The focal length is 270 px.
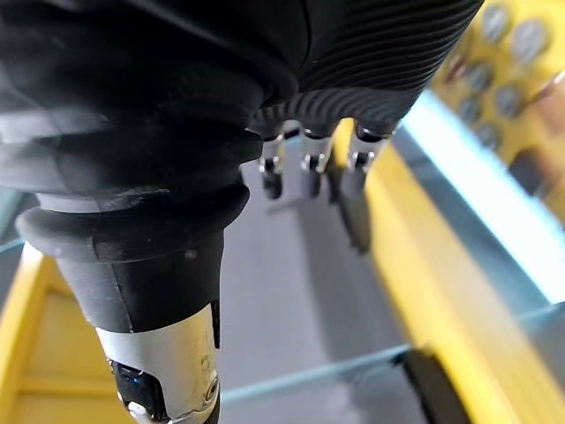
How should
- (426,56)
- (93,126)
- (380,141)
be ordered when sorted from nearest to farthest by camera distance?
(93,126)
(426,56)
(380,141)

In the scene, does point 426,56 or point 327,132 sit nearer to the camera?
point 426,56

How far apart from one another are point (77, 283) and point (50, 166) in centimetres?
2.9

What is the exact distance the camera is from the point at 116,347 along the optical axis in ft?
0.23

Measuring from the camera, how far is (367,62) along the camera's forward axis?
70 mm

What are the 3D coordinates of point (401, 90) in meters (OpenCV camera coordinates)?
(0.038, -0.040, 0.082)

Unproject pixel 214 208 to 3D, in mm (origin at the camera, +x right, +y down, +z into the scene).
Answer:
(-14, -3, 60)

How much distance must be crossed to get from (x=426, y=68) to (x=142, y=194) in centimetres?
8.3

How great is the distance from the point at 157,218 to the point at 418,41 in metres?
0.07

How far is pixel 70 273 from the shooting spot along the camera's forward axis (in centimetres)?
6.0

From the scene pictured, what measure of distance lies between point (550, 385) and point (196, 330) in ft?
1.22

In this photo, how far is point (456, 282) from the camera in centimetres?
31.2

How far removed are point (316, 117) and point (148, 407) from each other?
103mm

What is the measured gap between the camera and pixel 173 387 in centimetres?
7.7

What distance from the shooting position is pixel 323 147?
0.504ft

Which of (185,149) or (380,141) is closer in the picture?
(185,149)

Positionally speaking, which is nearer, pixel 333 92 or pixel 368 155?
pixel 333 92

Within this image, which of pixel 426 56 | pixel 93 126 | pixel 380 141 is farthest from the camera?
pixel 380 141

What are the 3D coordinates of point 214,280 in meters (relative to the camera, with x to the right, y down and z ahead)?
(-0.017, 0.016, 0.075)

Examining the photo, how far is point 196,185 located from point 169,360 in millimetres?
51

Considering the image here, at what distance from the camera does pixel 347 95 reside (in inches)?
3.23

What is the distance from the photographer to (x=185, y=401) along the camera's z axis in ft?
0.26

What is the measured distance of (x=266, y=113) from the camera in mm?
90
